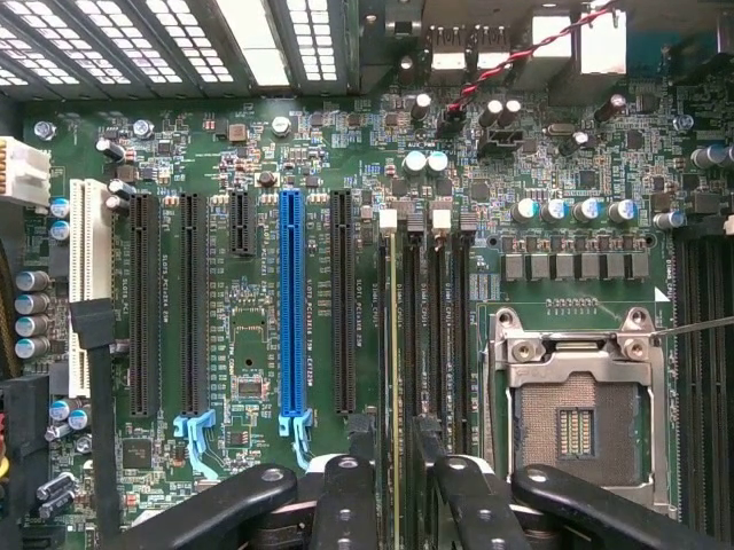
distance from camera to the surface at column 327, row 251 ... 7 inches
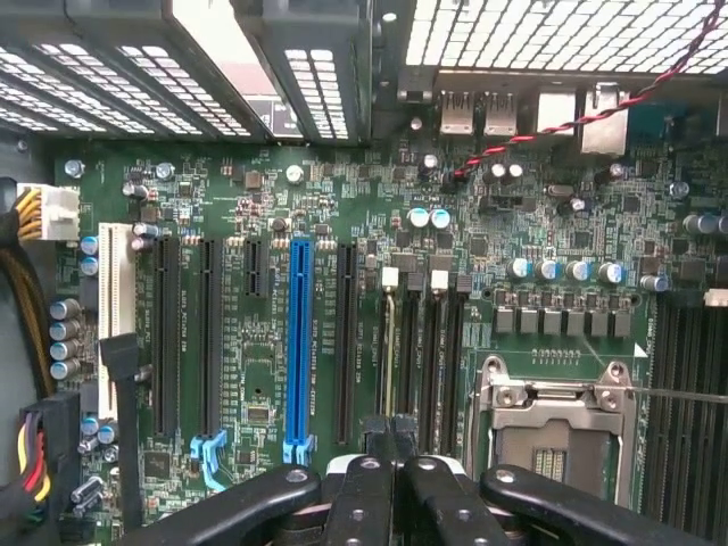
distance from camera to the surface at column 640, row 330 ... 8 inches
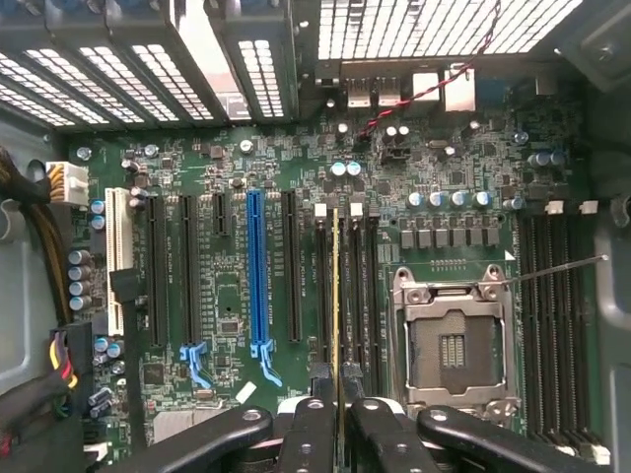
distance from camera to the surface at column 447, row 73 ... 8 inches
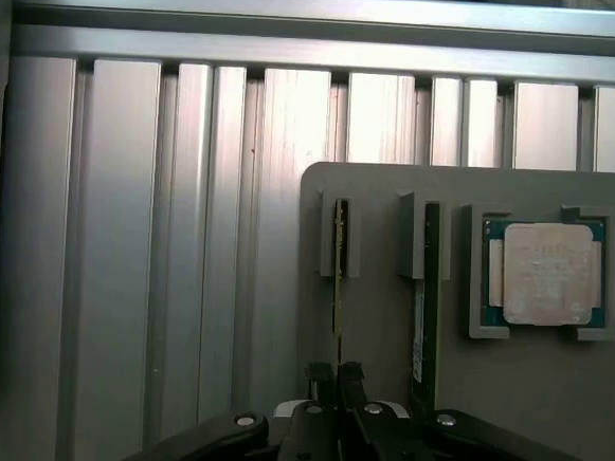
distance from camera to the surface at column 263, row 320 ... 8 inches
